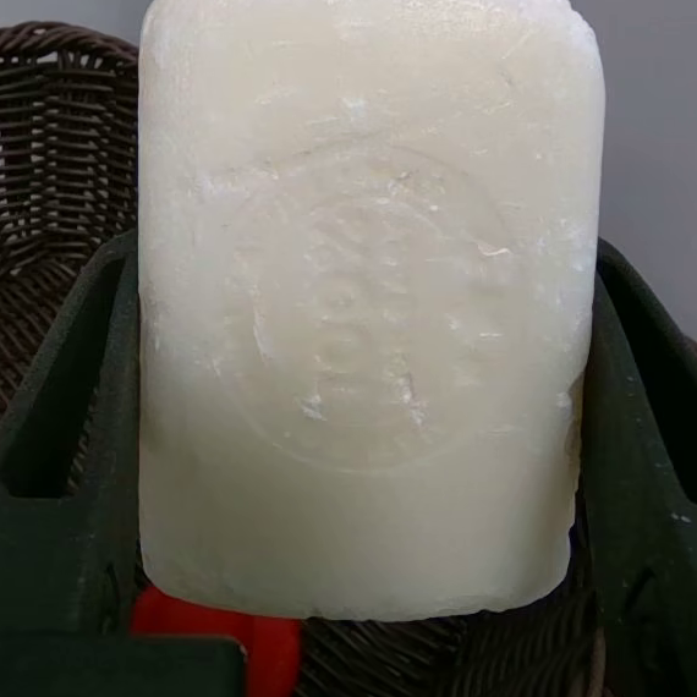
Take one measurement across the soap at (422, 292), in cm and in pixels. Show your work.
Physical size ≈ 6.2 cm
Endpoints: (139, 291), (590, 294)
Size in pixels = √((590 - 139)² + (294 - 291)²) = 451 px
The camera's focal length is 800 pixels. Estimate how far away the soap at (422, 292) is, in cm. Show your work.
Distance = focal length × physical size / size in pixels = 800 × 6.2 / 451 = 11.0 cm
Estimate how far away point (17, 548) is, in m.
0.079
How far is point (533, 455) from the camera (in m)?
0.109
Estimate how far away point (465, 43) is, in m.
0.103
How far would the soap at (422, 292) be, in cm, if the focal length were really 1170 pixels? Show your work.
Distance = focal length × physical size / size in pixels = 1170 × 6.2 / 451 = 16.1 cm
